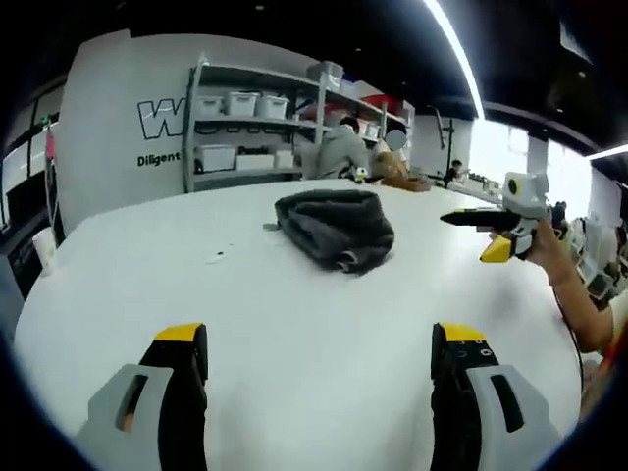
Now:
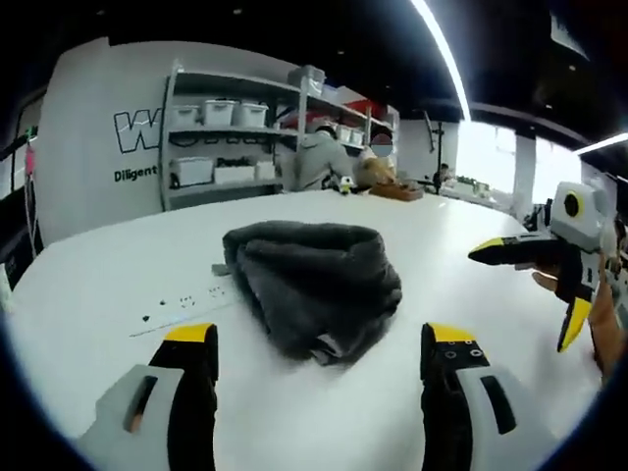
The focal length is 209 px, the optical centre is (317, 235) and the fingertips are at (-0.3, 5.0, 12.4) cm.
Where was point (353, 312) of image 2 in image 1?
[363, 240]
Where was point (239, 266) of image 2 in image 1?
[291, 219]
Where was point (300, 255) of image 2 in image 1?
[333, 207]
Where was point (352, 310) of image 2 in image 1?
[363, 239]
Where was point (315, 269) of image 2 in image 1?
[345, 214]
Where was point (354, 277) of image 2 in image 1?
[364, 219]
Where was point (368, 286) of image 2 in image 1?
[371, 226]
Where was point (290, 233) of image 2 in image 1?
[326, 196]
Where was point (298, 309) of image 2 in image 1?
[333, 237]
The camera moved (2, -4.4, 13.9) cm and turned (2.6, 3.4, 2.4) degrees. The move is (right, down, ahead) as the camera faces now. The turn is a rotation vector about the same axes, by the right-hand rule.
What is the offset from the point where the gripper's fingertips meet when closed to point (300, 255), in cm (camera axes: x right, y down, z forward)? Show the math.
In image 1: (333, 207)
Lens distortion: small
Corrected for the turn = (333, 207) rotated by (-2.6, -3.4, -2.4) degrees = (320, 216)
Disparity in y = 216 - 255 = -39 px
Pixels from centre = 216 - 235 = -19 px
Depth = (focal length * move down - pixels from centre * move ahead) / disparity = (209 * (-4.4) - (-19) * 13.9) / (-39) = (-919.6 - (-264.1)) / (-39) = -655.5 / (-39) = 16.8 cm
Right of the camera = (x - centre x) * depth / focal length = (300 - 317) * 16.8 / 209 = -1.4 cm
Down from the camera = (y - centre y) * depth / focal length = (255 - 235) * 16.8 / 209 = 1.6 cm
From the fingertips = (right, down, depth) - fingertips = (-1.4, 1.6, 16.8) - (-0.3, 5.0, 12.4) = (-1.1, -3.4, 4.4) cm
Between the fingers? no
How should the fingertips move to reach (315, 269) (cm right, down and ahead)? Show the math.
In image 1: (345, 214)
Lens distortion: small
Corrected for the turn = (345, 214) rotated by (-2.6, -3.4, -2.4) degrees = (332, 223)
Disparity in y = 223 - 269 = -46 px
Pixels from centre = 223 - 235 = -12 px
Depth = (focal length * move down - pixels from centre * move ahead) / disparity = (209 * (-4.4) - (-12) * 13.9) / (-46) = (-919.6 - (-166.8)) / (-46) = -752.8 / (-46) = 16.4 cm
Right of the camera = (x - centre x) * depth / focal length = (315 - 317) * 16.4 / 209 = -0.2 cm
Down from the camera = (y - centre y) * depth / focal length = (269 - 235) * 16.4 / 209 = 2.7 cm
From the fingertips = (right, down, depth) - fingertips = (-0.2, 2.7, 16.4) - (-0.3, 5.0, 12.4) = (0.1, -2.3, 4.0) cm
Between the fingers? no
